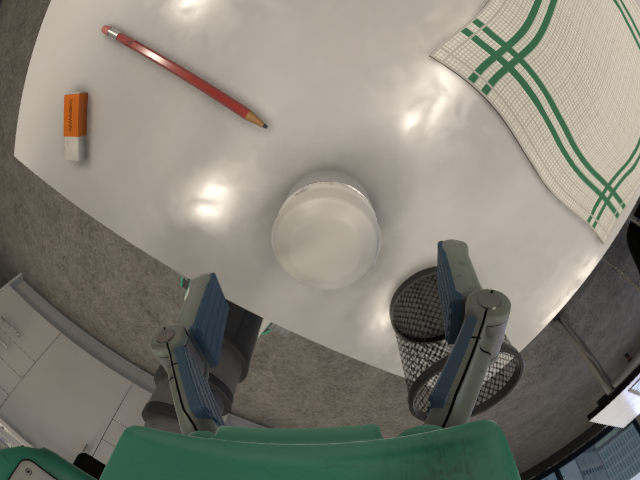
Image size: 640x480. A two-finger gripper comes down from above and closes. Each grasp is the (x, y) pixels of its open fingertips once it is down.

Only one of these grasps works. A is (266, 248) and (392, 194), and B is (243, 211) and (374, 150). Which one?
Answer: A

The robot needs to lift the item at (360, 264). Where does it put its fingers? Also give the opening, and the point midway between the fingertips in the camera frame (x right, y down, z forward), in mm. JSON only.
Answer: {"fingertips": [[261, 220], [392, 229]], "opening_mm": 83, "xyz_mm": [4, -9, 180]}

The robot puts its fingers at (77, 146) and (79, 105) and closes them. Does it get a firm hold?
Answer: No

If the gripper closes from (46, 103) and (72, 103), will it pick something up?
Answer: No

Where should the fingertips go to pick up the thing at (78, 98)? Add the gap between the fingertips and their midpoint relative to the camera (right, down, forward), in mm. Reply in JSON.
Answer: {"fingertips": [[77, 166], [81, 83]], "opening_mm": 77, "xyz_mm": [-215, -101, 180]}

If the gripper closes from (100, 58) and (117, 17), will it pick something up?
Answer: No

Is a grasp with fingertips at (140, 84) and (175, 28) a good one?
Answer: Yes

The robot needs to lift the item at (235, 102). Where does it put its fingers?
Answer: [[161, 88], [183, 43]]

